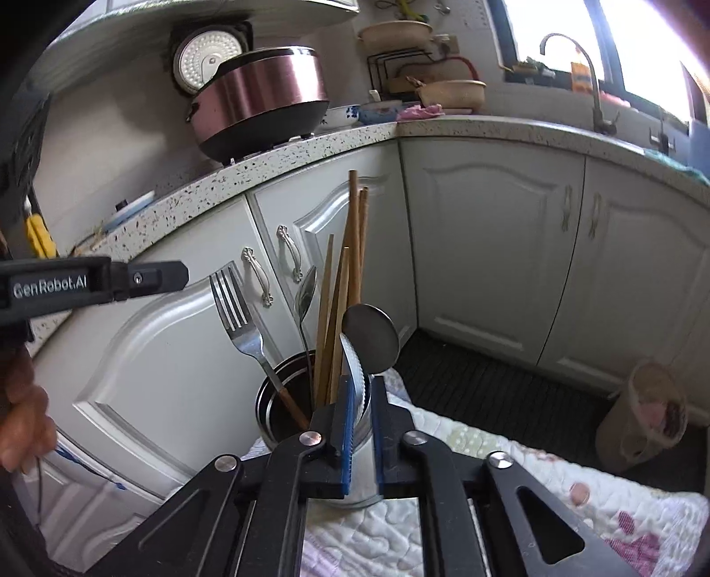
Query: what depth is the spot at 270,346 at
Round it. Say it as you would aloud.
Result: forty-seven centimetres
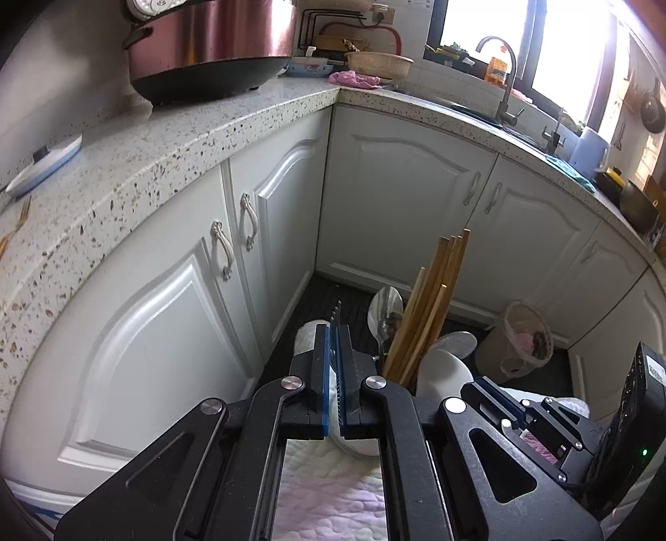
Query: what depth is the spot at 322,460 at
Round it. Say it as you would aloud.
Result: twenty-four centimetres
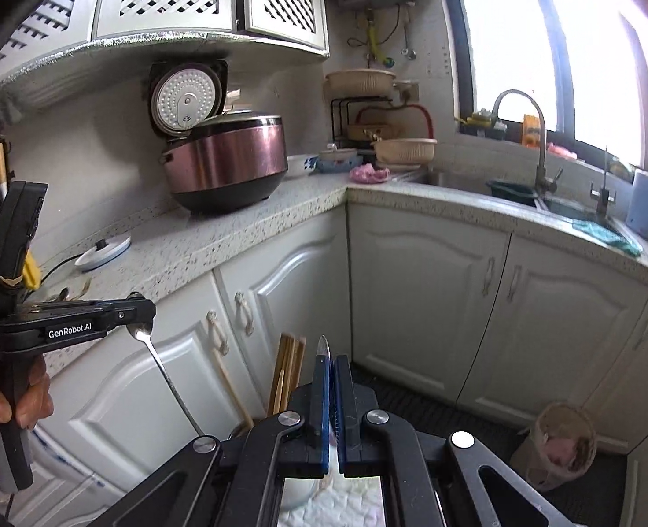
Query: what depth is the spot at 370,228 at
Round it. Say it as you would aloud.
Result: seventy-six centimetres
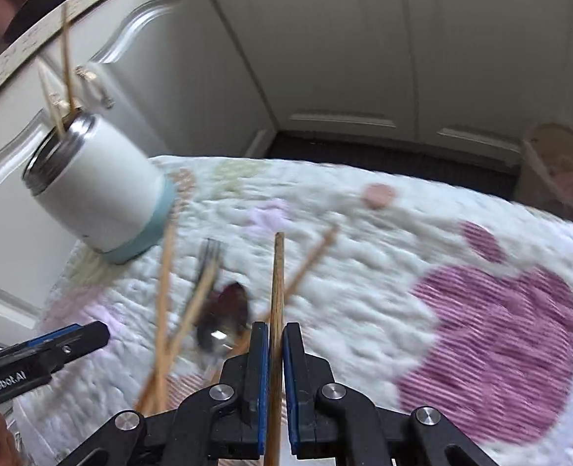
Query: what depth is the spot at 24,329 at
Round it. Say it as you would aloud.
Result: thirty-seven centimetres
